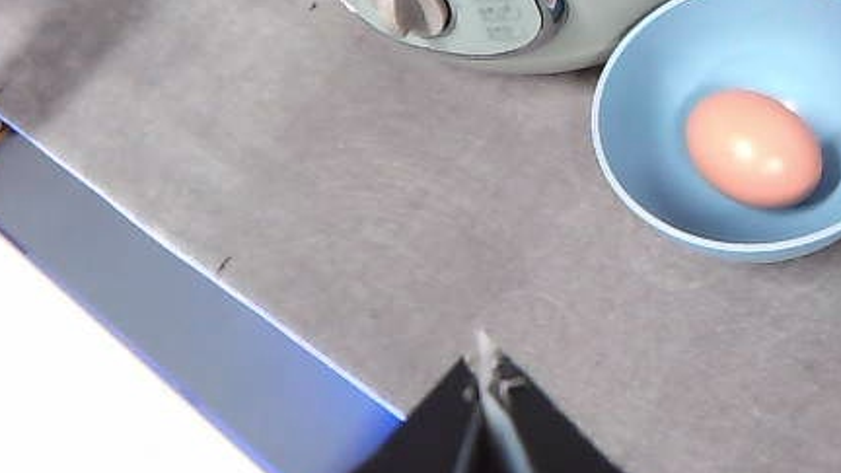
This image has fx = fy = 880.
* **the egg breadth:** 58mm
